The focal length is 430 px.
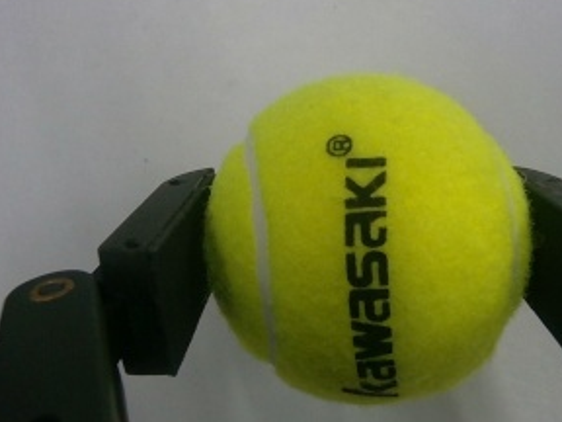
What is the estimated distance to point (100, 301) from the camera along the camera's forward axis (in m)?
0.072

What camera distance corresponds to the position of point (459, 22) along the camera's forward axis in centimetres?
14.3

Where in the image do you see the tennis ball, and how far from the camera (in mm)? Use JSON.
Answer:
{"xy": [365, 237], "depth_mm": 66}

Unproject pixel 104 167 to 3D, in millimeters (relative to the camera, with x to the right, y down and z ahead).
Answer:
(-60, -15, 154)

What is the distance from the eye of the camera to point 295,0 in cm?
15.3

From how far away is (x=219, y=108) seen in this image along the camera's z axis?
0.151m

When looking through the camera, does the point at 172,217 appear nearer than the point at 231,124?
Yes

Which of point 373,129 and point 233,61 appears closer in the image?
point 373,129

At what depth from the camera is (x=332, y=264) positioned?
6.8cm

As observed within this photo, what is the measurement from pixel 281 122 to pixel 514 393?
11.2 cm

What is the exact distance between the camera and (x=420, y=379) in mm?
72

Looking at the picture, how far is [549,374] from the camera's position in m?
0.123

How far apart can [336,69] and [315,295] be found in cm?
10.1

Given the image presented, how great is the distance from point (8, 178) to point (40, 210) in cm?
1.7

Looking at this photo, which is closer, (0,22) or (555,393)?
(555,393)

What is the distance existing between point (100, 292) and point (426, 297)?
0.054 metres

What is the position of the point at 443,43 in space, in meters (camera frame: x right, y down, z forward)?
(0.057, -0.059, 0.143)

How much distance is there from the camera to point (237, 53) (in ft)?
0.501
